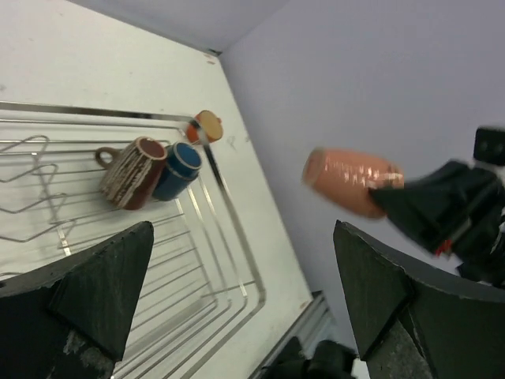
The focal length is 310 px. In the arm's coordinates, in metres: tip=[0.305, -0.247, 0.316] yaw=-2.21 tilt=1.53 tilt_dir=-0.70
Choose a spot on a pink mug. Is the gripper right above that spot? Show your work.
Pink mug: pixel (341, 175)
Spot straight below the gripper: (7, 337)
Gap right in the image ≈ 0.139 m
Gap up in the image ≈ 0.130 m
Image right, in the arm's axes = (cos(yaw), sin(yaw)) = (cos(-2.21), sin(-2.21)) = (-0.597, -0.803)
Image up, in the arm's axes = (-sin(yaw), cos(yaw)) = (0.803, -0.597)
Move = gap right × image right + gap up × image up = 0.139 × (-0.597, -0.803) + 0.130 × (0.803, -0.597) = (0.021, -0.189) m
Target = tip + move = (0.305, -0.247) + (0.021, -0.189) = (0.326, -0.436) m
Distance to move = √(0.021² + (-0.189)²) = 0.190 m
Lined up (within 0.02 m)? 0.190 ≥ 0.02, so no
